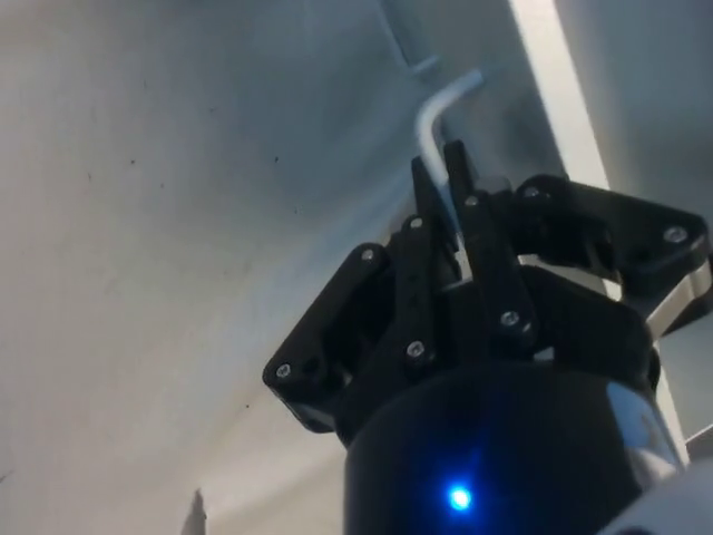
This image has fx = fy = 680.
<question>depth of pixel (212, 340)
I need it in centimetres. Return JSON.</question>
<answer>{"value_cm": 54}</answer>
<question>Find the distance between pixel (119, 479) and pixel (371, 94). I need it in centimetres. Return JSON.</question>
<answer>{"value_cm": 37}</answer>
<question>From the camera, how far is pixel (119, 479)? I need it in centimetres. Return JSON.</question>
<answer>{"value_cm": 56}</answer>
<question>Work out how far pixel (371, 94) is from the camera's viewpoint. I need it in centimetres. Return JSON.</question>
<answer>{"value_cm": 51}</answer>
